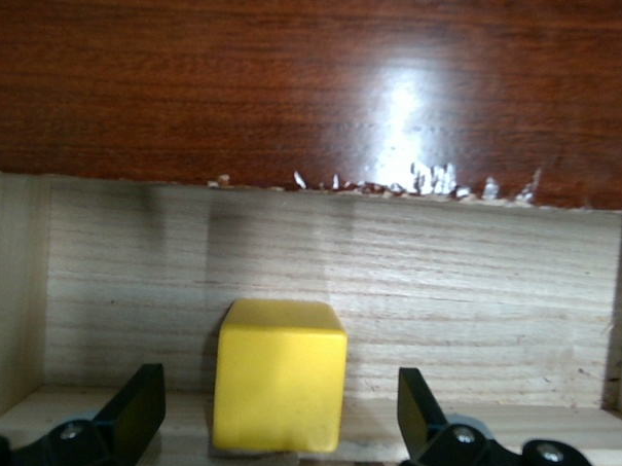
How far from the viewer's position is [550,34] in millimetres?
116

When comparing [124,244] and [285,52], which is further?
[124,244]

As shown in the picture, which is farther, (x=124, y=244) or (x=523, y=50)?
(x=124, y=244)

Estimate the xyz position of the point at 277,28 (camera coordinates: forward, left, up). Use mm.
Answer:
(111, 10, 57)

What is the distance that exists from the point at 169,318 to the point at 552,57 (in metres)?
0.188

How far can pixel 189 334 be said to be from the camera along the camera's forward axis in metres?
0.197

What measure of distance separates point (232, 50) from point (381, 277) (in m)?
0.131

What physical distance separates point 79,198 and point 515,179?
0.613 ft

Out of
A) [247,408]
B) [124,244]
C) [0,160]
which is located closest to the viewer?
[0,160]

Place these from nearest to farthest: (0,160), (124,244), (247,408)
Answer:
(0,160)
(247,408)
(124,244)

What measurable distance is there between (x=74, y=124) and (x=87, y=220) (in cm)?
9.7

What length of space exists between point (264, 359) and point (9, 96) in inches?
4.57

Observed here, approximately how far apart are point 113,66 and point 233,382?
0.374 feet

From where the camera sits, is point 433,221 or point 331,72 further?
point 433,221

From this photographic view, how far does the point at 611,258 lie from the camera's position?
21.1 cm

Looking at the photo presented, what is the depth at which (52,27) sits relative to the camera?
4.22 inches

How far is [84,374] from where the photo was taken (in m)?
0.195

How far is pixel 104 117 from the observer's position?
108mm

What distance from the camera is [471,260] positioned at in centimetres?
20.5

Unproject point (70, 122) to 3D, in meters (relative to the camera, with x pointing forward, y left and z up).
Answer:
(0.108, 0.066, 0.030)

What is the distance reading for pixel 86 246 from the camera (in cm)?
19.2

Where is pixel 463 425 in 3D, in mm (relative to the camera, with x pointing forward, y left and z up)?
(107, -41, -52)

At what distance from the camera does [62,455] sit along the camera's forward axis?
97 mm
